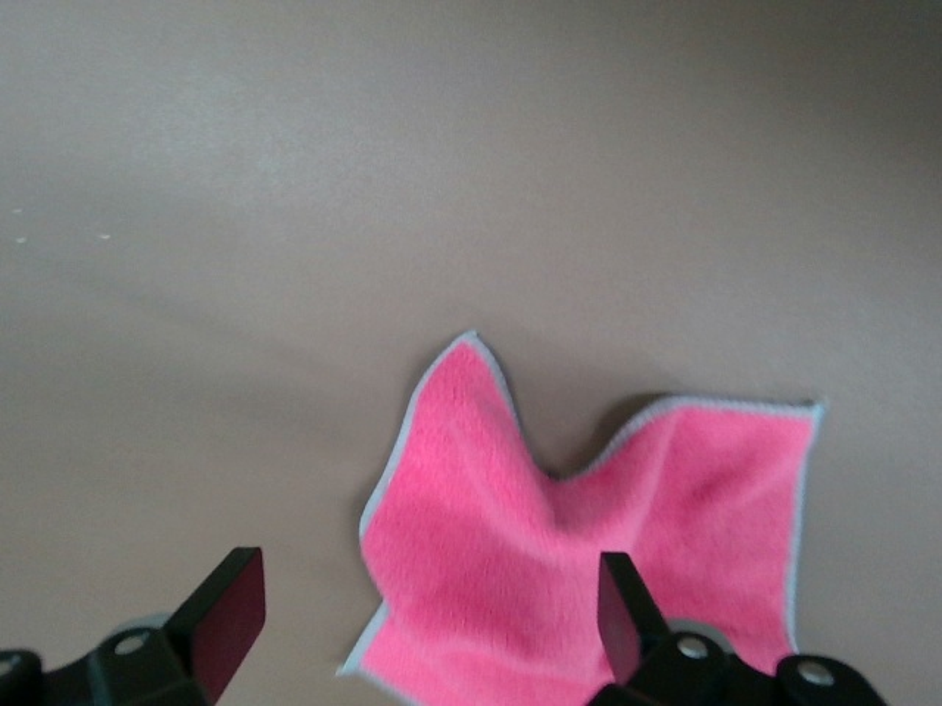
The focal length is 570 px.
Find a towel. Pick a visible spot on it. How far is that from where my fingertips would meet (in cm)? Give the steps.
Where the fingertips would meet: at (437, 562), depth ≈ 16.4 cm
Towel: at (482, 544), depth ≈ 26.7 cm
Forward = object depth - fingertip depth = 26.7 - 16.4 = 10.3 cm
Right of the fingertips ≈ 1.4 cm
Down from the fingertips ≈ 2.9 cm
Total distance = sqrt(forward^2 + right^2 + down^2) = sqrt(10.3^2 + 1.4^2 + 2.9^2) = 10.8 cm
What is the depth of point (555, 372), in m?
0.268
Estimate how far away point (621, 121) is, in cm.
25.3
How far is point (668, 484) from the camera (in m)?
0.271
